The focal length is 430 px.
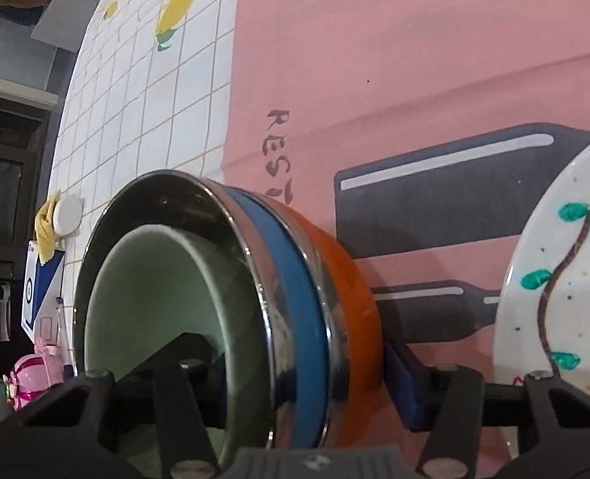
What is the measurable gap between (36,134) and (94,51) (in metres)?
2.159

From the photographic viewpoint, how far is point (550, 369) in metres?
0.115

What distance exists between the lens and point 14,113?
2.061 m

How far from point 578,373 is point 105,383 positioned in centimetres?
13.5

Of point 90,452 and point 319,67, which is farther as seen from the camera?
point 319,67

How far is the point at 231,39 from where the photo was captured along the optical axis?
0.292 meters

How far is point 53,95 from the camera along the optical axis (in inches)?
81.57

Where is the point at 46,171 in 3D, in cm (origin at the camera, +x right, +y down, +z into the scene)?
(-131.0, -35.7, 196.8)

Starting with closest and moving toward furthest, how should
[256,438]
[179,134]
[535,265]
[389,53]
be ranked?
[256,438]
[535,265]
[389,53]
[179,134]

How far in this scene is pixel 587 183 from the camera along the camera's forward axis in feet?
0.367

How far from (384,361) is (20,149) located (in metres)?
2.573

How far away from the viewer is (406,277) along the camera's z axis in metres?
0.182

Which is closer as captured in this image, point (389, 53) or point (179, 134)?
point (389, 53)

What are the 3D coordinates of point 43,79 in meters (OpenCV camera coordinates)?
(-1.457, -0.913, 2.041)

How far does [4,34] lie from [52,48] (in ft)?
1.072

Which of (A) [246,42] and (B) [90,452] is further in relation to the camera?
(A) [246,42]

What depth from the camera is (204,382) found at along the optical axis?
101 millimetres

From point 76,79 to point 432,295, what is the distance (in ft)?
1.982

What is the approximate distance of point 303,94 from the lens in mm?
236

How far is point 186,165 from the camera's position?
11.93 inches

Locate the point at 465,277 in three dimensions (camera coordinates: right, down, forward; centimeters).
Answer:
(6.9, 1.5, 16.4)

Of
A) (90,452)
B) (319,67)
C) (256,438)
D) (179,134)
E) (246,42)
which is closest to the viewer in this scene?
(90,452)

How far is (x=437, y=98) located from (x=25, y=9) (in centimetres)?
233.7
